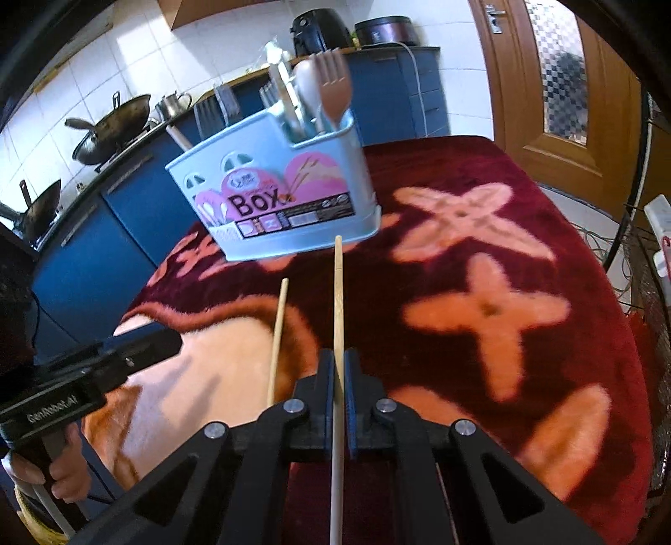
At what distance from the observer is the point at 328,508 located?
9.4cm

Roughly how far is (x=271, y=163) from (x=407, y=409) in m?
0.196

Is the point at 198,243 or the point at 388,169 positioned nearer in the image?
the point at 388,169

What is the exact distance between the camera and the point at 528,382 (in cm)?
10.3

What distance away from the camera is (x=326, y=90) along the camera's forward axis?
12.9 centimetres

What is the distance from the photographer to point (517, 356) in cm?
11.5

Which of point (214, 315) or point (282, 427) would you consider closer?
point (282, 427)

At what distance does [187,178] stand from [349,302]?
20.1 centimetres

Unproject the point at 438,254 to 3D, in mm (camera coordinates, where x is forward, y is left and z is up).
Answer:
(189, -79, 28)

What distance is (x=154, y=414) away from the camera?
0.161 metres

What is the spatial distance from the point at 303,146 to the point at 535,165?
58.71 inches

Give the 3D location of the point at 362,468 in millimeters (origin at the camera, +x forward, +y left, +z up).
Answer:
(106, -13, -88)

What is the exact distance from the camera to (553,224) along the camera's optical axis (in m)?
0.170

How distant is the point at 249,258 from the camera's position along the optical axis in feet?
0.919

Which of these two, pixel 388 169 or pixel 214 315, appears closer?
pixel 214 315

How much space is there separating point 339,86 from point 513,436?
0.738 feet

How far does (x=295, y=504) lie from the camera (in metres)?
0.099
